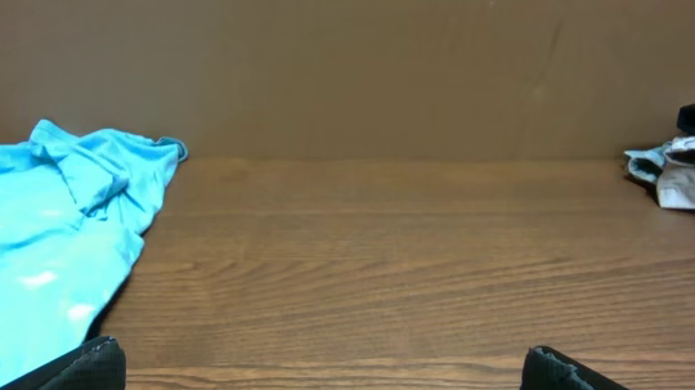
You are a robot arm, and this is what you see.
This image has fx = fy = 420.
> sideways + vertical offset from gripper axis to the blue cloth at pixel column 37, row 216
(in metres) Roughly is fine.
0.27 m to the left; 0.10 m down
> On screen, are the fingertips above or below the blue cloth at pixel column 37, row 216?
below
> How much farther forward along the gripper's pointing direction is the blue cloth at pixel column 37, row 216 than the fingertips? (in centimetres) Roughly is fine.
approx. 27 cm
